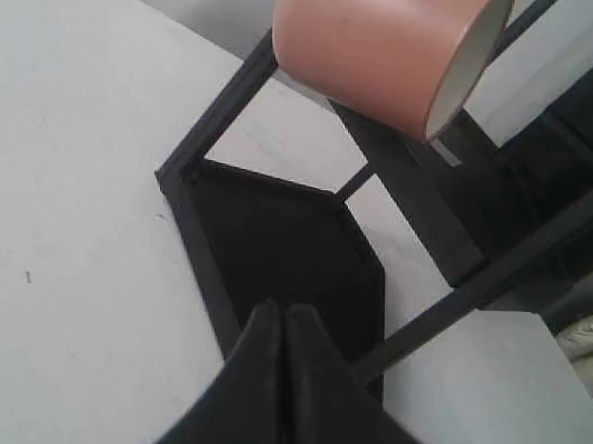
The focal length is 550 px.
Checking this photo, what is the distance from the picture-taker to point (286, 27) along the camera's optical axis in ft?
0.824

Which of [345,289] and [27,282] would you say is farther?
[345,289]

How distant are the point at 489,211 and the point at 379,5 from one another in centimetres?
16.4

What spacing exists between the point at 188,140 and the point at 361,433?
1.191ft

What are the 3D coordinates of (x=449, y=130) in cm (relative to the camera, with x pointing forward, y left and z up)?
(44.6, -12.3, 7.4)

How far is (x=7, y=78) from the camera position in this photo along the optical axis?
15.55 inches

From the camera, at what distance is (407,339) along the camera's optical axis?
270 mm

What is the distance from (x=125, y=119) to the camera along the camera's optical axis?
46.8 centimetres

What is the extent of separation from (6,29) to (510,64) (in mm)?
789

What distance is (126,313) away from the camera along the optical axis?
0.319 metres

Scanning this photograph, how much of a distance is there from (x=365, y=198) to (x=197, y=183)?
351 millimetres

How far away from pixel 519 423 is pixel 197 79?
1.641 feet

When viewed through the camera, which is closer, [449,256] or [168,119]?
[449,256]

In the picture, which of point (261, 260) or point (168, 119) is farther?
point (168, 119)

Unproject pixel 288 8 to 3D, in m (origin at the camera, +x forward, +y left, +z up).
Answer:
(0.246, 0.004, 0.097)

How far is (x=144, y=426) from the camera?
279 mm

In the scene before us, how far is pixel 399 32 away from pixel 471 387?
42.6cm

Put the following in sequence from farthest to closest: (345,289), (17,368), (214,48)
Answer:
(214,48) → (345,289) → (17,368)

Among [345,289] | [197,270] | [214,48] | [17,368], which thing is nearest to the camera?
[17,368]

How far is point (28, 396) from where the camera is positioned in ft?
0.818

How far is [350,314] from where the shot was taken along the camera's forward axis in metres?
0.471

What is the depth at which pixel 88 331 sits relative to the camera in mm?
293

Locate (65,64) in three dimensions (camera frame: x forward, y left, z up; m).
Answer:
(0.464, 0.198, 0.136)
